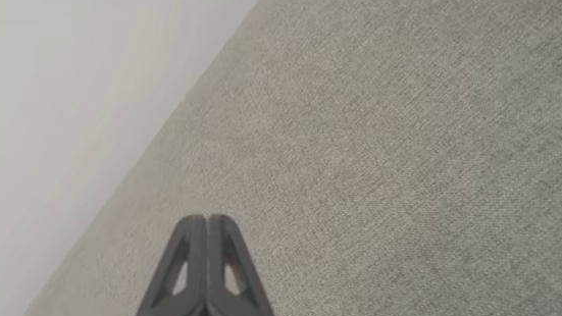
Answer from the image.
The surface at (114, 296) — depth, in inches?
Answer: Its depth is about 13.3 inches.
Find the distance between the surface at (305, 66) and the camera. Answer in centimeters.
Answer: 27.8 centimeters from the camera.
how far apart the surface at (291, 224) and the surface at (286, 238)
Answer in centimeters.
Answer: About 0.6 centimeters.
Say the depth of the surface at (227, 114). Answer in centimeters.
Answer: The camera is 32.7 centimeters from the surface at (227, 114).
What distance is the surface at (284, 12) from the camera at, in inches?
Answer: The depth is 13.2 inches.
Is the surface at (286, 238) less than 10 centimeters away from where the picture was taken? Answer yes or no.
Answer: no
